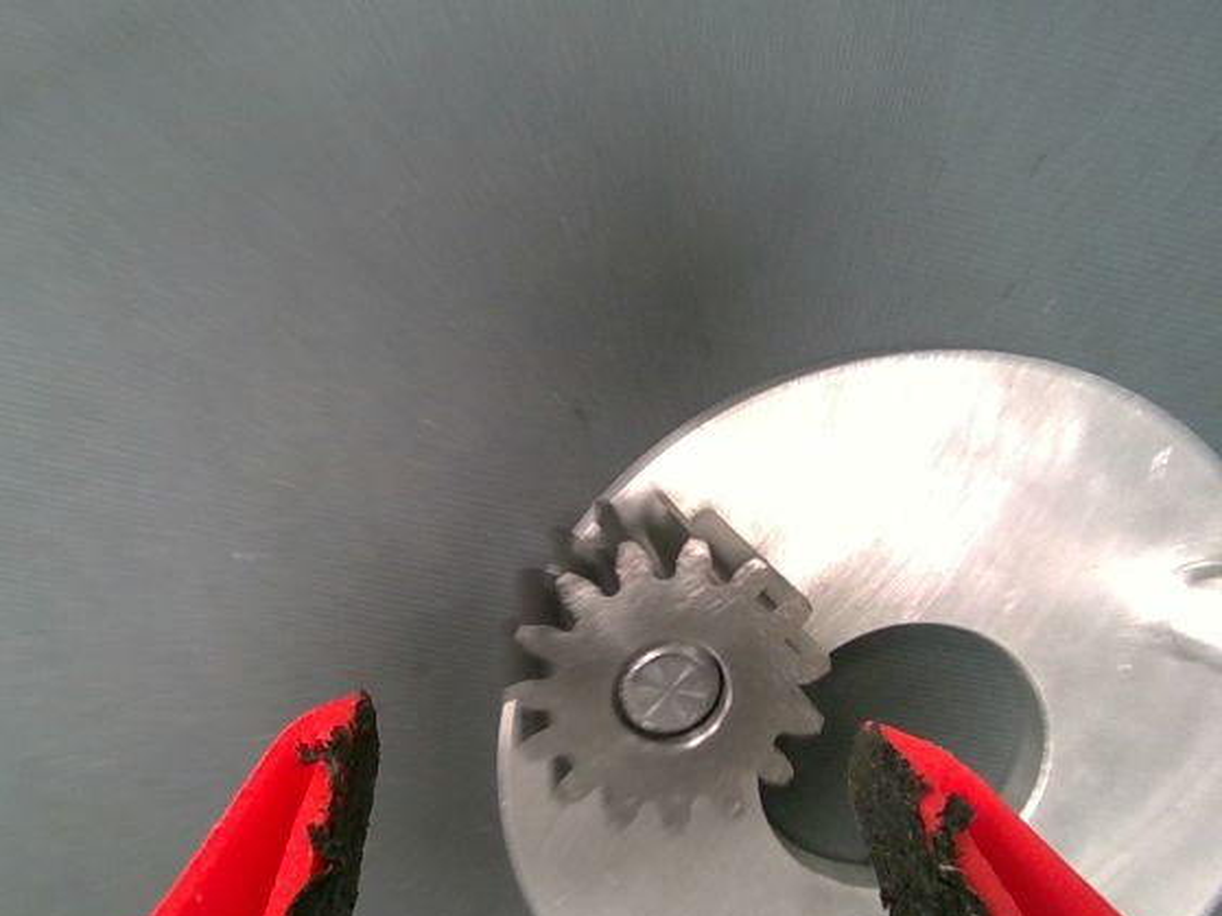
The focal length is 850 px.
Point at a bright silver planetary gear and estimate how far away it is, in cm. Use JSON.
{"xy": [665, 700], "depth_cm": 12.9}
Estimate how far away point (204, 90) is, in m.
0.118
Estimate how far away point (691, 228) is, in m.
0.126
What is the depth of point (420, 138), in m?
0.121
